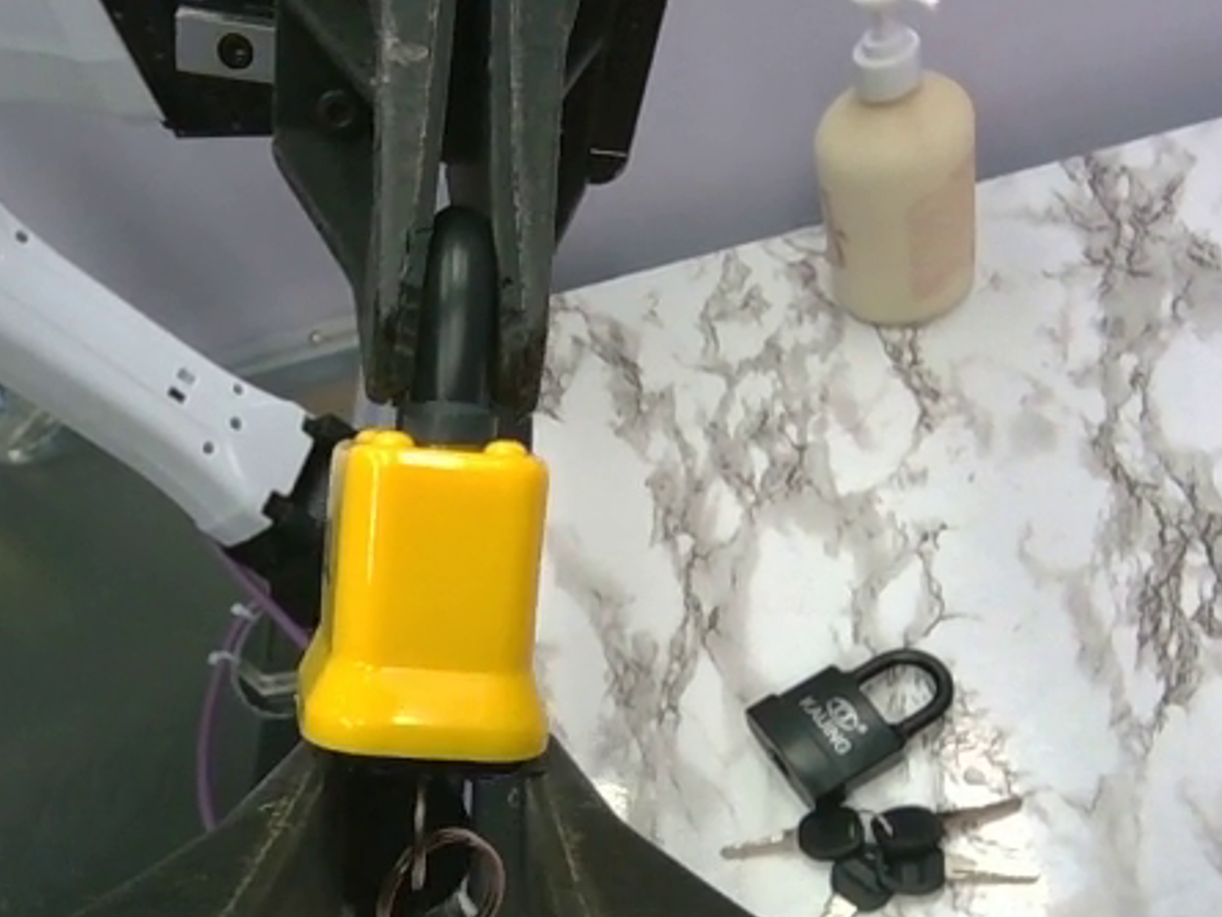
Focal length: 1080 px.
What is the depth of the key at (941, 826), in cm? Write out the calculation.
Physical size ≈ 5.8 cm
Opposite edges: (875, 836), (1005, 817)
Apparent size = sqrt((1005 - 875)^2 + (836 - 817)^2) = 131 px
Depth = focal length * physical size / apparent size = 1080 * 5.8 / 131 = 47.8 cm
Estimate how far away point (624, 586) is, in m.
0.594
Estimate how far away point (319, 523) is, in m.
0.510
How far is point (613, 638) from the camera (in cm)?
57.9
